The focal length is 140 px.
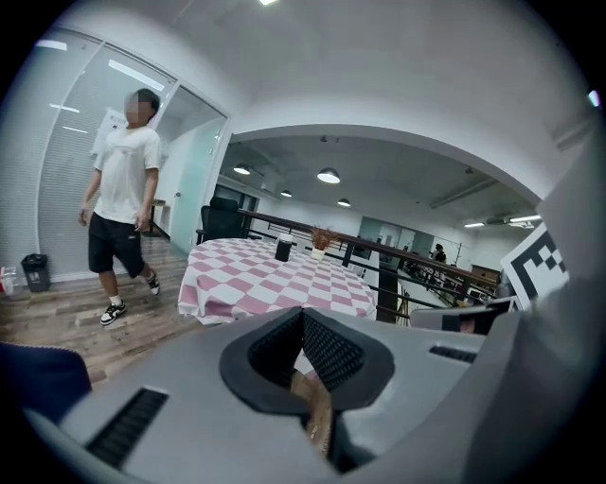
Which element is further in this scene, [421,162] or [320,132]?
[421,162]

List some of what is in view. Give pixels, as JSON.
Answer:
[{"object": "chair", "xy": [39, 378]}]

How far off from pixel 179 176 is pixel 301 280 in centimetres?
308.0

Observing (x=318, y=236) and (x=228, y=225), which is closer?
(x=318, y=236)

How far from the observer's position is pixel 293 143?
3.689m

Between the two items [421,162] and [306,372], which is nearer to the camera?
[306,372]

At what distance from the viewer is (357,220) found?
5562mm

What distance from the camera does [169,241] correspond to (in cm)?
233.6

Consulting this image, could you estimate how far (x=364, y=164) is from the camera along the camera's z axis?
3828 mm

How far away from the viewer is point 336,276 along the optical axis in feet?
2.601

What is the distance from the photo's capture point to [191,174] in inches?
74.46

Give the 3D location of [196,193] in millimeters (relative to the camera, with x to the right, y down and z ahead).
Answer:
(-1595, -703, 1816)

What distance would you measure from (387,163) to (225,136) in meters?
3.973

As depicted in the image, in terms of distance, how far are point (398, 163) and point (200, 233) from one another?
459.4 centimetres

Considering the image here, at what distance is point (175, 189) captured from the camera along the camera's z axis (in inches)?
83.96

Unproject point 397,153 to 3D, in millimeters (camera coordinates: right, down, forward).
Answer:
(2398, -2188, 2907)

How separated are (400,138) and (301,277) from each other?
167.8 cm

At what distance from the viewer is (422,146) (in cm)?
108.7
